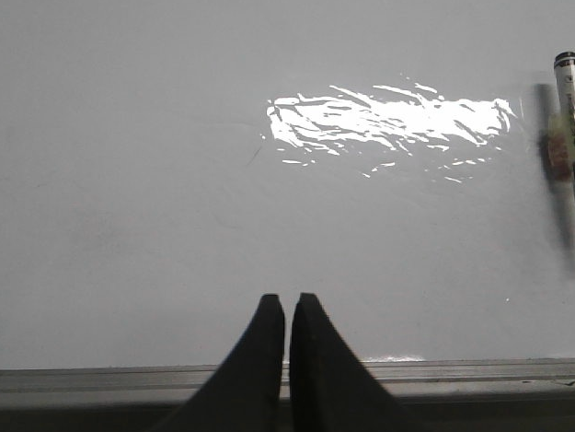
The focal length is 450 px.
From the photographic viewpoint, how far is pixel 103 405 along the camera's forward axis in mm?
235

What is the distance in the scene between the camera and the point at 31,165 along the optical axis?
267 mm

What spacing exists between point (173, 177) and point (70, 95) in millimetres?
84

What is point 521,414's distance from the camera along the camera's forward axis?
0.256 metres

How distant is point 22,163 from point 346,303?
0.671 ft

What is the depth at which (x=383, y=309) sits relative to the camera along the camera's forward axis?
0.867ft

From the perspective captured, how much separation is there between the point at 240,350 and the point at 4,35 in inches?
11.93

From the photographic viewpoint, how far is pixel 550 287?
27.9cm

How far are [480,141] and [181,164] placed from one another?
0.197 meters

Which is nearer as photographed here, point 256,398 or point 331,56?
point 256,398

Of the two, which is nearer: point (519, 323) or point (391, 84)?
point (519, 323)

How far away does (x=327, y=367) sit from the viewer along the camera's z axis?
0.265 ft

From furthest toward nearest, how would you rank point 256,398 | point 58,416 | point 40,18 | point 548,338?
point 40,18, point 548,338, point 58,416, point 256,398

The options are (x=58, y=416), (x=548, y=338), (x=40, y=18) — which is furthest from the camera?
(x=40, y=18)

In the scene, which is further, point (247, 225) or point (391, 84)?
point (391, 84)

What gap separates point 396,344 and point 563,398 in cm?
9.7

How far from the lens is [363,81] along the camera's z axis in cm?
30.9

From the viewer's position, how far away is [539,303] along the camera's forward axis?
0.275 meters

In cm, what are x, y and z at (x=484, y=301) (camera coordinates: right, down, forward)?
(11.7, 5.0, 27.2)

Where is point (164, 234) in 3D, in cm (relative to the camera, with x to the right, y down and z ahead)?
(-7.1, 1.1, 26.4)

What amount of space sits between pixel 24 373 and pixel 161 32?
21.9 cm

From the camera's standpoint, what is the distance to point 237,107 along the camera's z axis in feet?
0.965

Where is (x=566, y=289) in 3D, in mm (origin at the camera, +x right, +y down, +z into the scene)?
(169, 45, 279)
